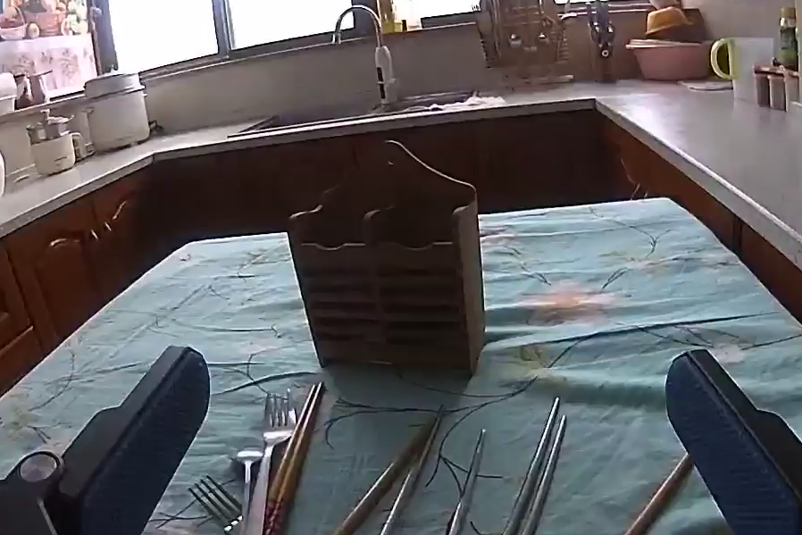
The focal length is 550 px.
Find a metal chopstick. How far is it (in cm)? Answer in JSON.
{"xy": [464, 503], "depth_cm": 29.6}
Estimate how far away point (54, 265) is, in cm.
117.3
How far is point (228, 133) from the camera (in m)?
1.844
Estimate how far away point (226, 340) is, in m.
0.530
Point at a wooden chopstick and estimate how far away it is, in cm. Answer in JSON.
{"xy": [663, 495], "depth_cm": 26.8}
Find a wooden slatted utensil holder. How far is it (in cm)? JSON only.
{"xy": [389, 249], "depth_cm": 42.2}
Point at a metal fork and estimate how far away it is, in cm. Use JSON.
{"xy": [211, 495], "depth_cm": 31.5}
